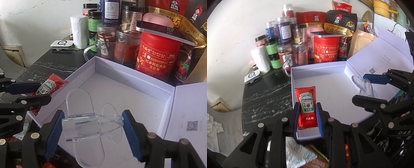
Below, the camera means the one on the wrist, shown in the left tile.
Range to the spot at (69, 77)?
Answer:
0.277 m.
checking depth order, the spot at (83, 131) or the box at (133, 87) nearer the camera?
Answer:
The spot at (83, 131).
0.2 m: is the spot at (142, 96) farther than that from the camera?
Answer:
Yes.
Between the spot at (4, 13) and the spot at (112, 109), which is nearer the lens?
Answer:
The spot at (112, 109).
distance camera the spot at (135, 128)
Answer:
0.087 m.
How far off is the spot at (8, 21) from whoever took this picture?
Answer:
0.631 m.
